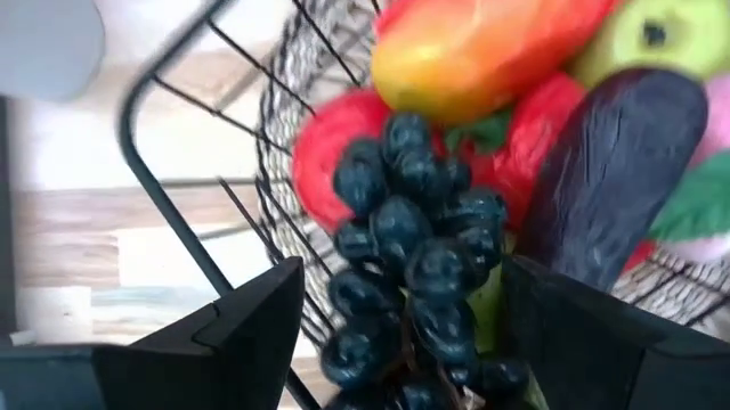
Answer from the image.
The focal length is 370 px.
> Tool tip moves 2 cm along its heading. Still short of the green apple at <657, 33> afterwards? Write 1 for yes and 0 for no.
1
> If we only count the gripper's forward direction, how far is the dark aubergine at <617, 161> from the fingertips? (in centimeters)
0.7
> Relative to my fingertips, how far to the side is the green apple at <657, 33>? (in centimeters)
right 9.3
> How far to the left or right of where the gripper is pointing is the dark aubergine at <617, 161>? (in centimeters)
right 6.1
> Up or down from the gripper's aim in the wrist cam: how far to the green apple at <657, 33>? (in centimeters)
up 7.0
